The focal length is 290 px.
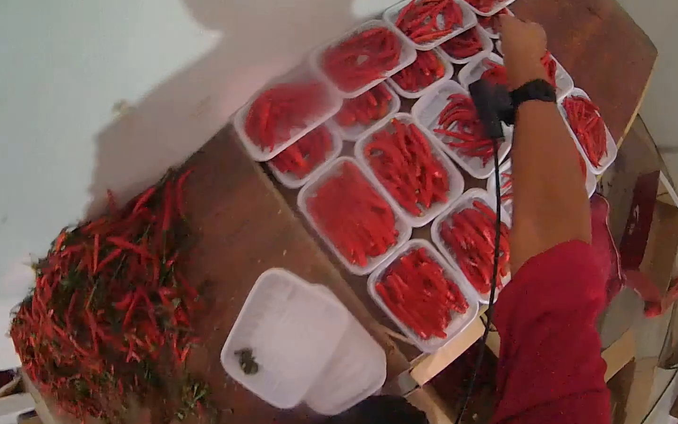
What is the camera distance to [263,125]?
350 mm

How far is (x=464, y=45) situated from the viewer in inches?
13.64

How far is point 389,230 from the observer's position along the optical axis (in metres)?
0.34

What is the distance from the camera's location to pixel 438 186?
34.1 cm

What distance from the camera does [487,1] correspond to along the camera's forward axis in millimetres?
329

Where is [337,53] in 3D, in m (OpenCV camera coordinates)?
(-0.002, -0.208, 0.341)

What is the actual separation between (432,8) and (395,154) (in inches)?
9.54

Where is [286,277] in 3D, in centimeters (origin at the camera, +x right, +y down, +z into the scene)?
(-4.7, 5.9, 25.4)

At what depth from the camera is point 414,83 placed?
353 millimetres

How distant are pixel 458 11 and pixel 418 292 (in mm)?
409

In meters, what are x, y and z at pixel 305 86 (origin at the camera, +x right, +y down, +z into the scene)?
(-0.042, -0.160, 0.343)

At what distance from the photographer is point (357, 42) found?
0.34 meters

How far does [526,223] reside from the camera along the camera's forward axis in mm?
211

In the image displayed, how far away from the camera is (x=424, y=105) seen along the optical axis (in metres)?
0.35

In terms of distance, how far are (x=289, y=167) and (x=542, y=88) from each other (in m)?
0.32

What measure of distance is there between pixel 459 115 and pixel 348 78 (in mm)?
158

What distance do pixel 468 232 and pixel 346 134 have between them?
0.640ft
